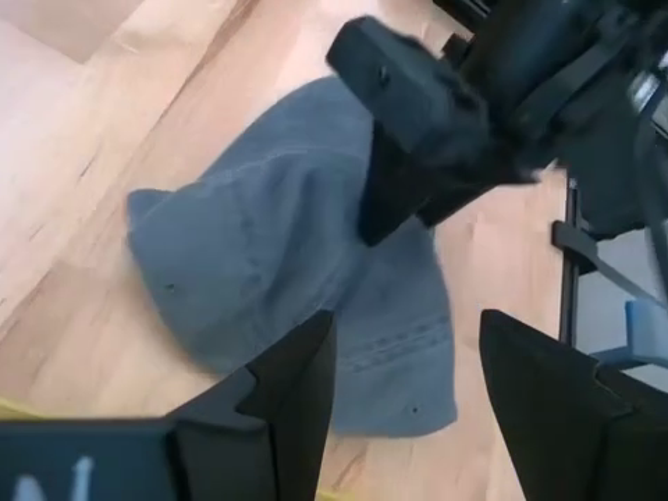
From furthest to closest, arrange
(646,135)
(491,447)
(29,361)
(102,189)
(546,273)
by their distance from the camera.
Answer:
(546,273), (491,447), (102,189), (29,361), (646,135)

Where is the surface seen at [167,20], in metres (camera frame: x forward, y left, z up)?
(0.293, 0.104, 0.145)

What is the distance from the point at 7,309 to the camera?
0.209 m

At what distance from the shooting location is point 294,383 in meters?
0.071

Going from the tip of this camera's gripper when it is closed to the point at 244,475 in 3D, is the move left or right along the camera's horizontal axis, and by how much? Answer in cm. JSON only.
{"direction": "left", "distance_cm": 2.9}

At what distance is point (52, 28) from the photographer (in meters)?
0.259

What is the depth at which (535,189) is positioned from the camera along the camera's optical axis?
1.340 feet

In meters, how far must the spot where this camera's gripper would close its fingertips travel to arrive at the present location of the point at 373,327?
0.139

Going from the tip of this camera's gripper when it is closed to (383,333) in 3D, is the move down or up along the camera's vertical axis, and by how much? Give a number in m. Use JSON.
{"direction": "down", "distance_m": 0.025}

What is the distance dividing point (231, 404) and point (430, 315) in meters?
0.201

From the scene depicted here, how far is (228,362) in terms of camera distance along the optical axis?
0.769ft

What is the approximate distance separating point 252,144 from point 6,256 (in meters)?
0.131

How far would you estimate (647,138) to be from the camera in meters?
0.162

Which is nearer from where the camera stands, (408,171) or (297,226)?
(408,171)

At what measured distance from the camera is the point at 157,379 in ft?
0.737

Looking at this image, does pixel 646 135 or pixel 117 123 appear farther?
pixel 117 123

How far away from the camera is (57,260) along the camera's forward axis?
223mm

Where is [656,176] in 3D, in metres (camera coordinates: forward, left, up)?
(0.166, -0.126, 0.029)

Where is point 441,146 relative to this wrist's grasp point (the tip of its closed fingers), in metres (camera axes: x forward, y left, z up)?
(0.036, -0.016, 0.054)

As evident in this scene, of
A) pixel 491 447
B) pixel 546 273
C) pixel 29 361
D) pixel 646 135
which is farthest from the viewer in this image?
pixel 546 273

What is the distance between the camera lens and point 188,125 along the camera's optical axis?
27.6cm

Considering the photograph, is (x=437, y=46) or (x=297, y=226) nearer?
(x=297, y=226)

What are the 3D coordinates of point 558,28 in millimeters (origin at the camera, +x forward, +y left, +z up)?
(154, -80, 79)

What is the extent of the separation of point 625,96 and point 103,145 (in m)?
0.249

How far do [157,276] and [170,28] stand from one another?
16.7 centimetres

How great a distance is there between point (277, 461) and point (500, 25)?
17.0cm

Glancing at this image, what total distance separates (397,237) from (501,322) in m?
0.165
